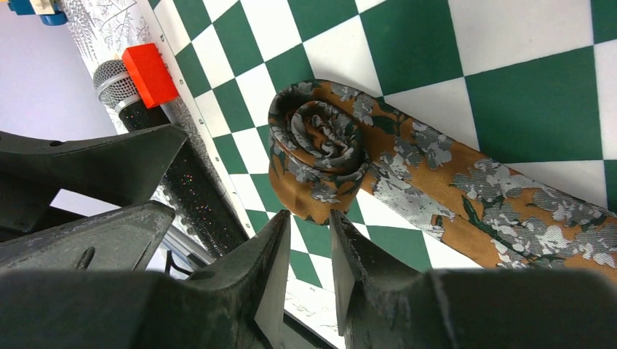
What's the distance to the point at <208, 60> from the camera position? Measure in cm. About 23.2 cm.
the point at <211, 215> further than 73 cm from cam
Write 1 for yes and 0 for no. 0
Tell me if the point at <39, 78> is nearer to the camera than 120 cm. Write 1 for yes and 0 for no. 1
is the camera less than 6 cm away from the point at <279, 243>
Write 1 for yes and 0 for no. 0
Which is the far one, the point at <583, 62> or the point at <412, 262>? The point at <412, 262>.
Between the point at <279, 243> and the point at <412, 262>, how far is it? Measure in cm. About 11.0 cm.
